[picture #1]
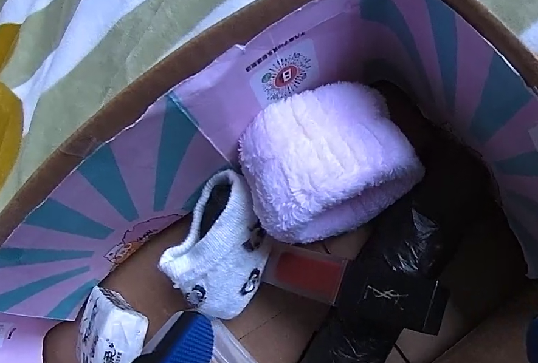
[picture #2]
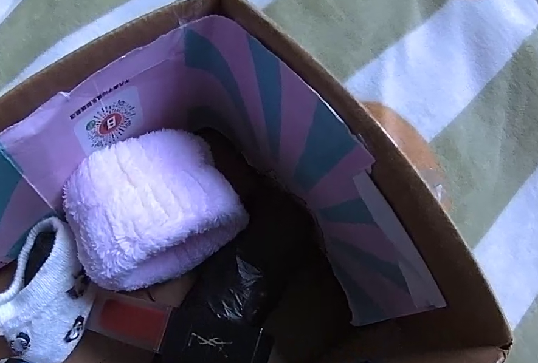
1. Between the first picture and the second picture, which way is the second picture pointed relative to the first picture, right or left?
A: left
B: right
B: right
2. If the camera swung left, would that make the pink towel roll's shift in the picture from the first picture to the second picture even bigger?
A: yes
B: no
B: no
